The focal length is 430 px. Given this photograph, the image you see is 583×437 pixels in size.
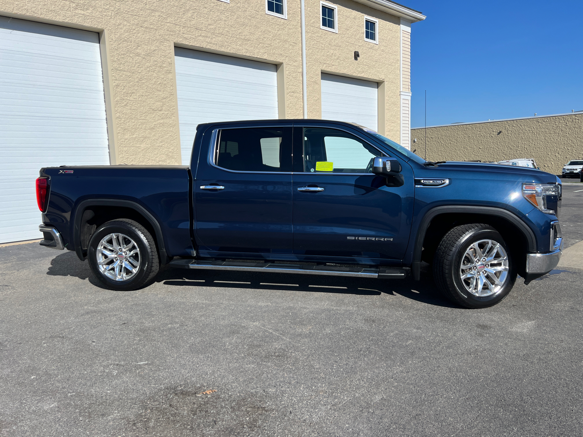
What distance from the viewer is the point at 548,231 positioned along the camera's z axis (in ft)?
13.5

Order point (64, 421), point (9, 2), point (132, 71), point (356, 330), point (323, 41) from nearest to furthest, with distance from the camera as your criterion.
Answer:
point (64, 421) < point (356, 330) < point (9, 2) < point (132, 71) < point (323, 41)

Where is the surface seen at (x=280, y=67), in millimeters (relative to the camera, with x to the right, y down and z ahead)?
(-321, -4518, 12914)

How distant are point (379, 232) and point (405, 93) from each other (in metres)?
14.2

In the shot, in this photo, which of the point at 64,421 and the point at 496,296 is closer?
the point at 64,421

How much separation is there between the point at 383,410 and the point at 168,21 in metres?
10.4

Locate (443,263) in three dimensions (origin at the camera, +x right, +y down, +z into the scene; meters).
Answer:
(1.49, 0.44, 4.24)

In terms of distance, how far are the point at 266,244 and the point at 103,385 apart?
2213 millimetres

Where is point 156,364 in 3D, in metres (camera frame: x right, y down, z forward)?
(-1.01, 1.10, 3.24)

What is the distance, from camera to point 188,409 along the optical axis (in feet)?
8.73

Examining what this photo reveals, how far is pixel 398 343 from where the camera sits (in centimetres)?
354

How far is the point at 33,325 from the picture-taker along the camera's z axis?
4.09 metres

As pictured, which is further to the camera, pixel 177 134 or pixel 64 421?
pixel 177 134

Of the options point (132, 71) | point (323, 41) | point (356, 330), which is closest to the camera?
point (356, 330)

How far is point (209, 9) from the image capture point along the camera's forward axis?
1113 cm

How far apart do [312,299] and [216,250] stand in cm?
122

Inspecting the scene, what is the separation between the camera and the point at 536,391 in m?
2.80

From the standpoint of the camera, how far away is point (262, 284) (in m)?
5.31

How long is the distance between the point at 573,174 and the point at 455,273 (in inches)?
1438

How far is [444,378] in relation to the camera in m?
2.97

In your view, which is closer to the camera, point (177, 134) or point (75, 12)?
point (75, 12)

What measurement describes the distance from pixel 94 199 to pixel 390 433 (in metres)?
4.12

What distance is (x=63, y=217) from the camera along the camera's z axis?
16.9ft
